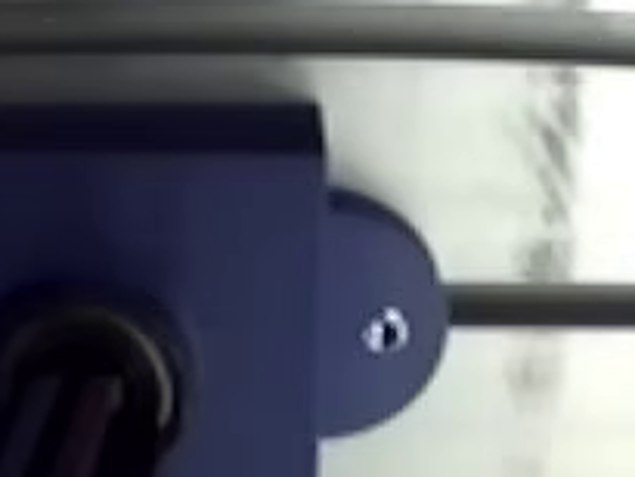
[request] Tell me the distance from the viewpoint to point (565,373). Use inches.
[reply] about 8.6 inches
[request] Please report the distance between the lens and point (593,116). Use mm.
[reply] about 199 millimetres
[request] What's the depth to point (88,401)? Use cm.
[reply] about 16.3 centimetres
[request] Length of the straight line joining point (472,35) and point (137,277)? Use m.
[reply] about 0.069 metres
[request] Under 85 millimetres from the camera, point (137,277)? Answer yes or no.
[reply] no
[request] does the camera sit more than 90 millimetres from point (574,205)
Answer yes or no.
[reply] yes
